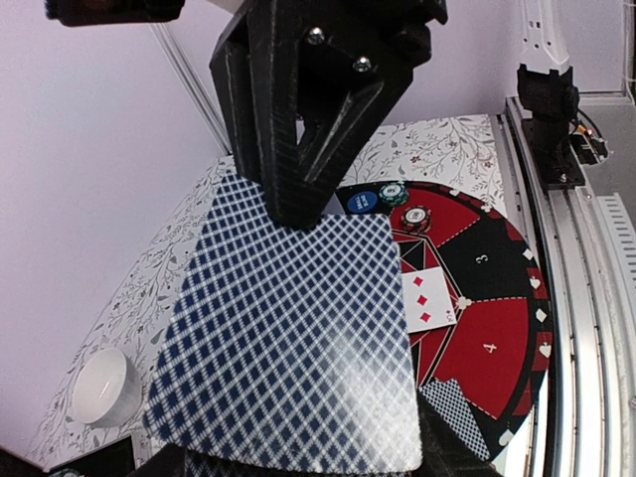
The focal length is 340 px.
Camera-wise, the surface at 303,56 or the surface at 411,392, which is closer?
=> the surface at 411,392
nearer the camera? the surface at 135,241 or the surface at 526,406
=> the surface at 526,406
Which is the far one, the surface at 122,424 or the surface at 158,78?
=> the surface at 158,78
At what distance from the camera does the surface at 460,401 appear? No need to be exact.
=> approximately 26 centimetres
